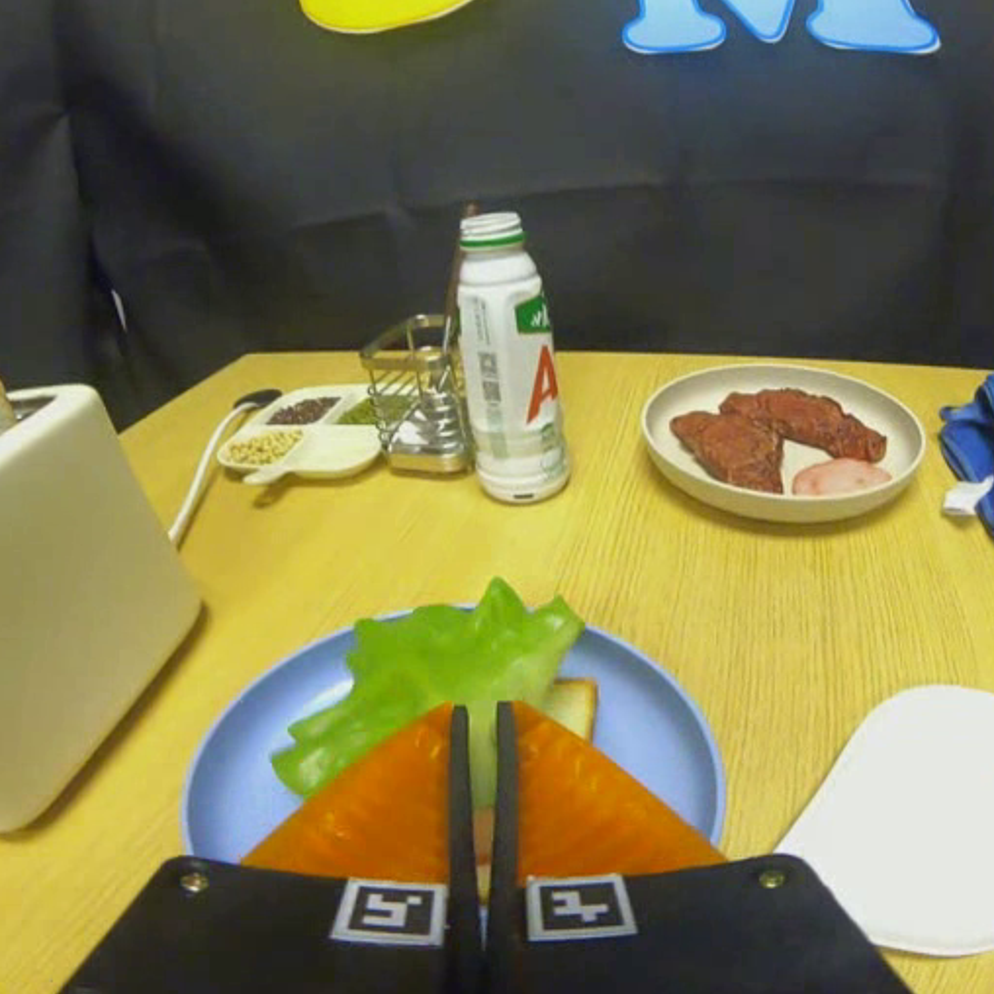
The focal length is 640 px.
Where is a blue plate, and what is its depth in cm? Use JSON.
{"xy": [666, 738], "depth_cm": 22.4}
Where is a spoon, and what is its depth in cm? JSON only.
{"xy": [208, 458], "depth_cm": 50.9}
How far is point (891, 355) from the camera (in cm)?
63.7
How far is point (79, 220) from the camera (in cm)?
84.8
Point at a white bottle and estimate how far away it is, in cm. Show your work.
Location: (509, 366)
Endpoints: (458, 364), (553, 351)
Apparent span = √((553 - 458)² + (364 - 351)²) = 96 px
Actual span ≈ 6.0 cm
Distance from the camera = focal length · actual span / apparent span = 640 · 6.0 / 96 = 40.0 cm
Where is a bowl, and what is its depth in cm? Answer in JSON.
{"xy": [783, 439], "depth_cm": 44.5}
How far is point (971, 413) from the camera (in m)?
0.381
